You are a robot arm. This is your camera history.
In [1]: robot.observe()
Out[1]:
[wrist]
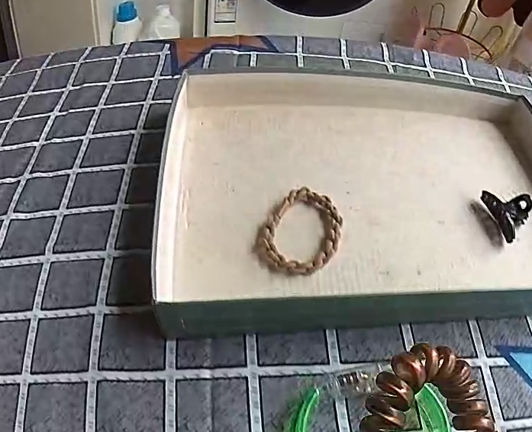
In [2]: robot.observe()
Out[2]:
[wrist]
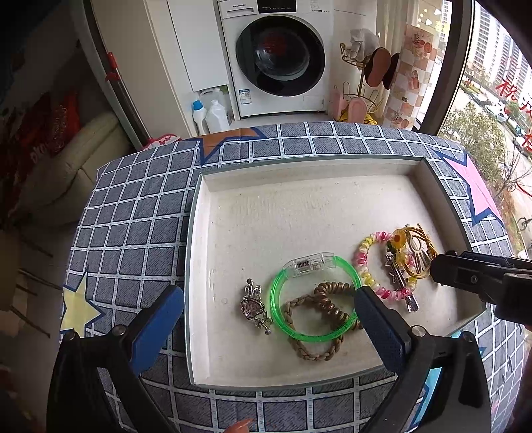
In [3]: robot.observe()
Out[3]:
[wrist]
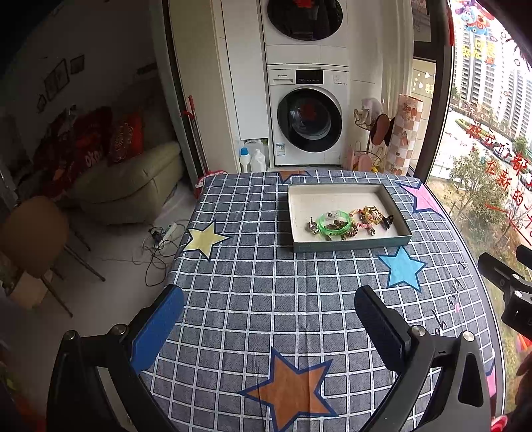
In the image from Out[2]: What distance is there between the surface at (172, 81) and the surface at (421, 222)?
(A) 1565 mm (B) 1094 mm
B
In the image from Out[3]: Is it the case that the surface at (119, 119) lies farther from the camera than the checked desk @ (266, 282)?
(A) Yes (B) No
A
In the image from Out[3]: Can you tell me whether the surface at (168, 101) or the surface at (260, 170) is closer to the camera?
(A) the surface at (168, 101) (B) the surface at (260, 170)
A
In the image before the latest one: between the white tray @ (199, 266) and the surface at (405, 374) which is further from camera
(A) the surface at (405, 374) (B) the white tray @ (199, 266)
B
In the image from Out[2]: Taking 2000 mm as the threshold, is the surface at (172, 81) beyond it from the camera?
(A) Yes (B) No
B
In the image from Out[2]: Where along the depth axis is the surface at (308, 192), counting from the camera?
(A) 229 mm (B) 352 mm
A
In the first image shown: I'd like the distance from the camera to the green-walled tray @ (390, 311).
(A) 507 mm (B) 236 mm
B
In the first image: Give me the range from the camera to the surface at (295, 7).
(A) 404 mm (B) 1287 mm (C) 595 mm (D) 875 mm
B
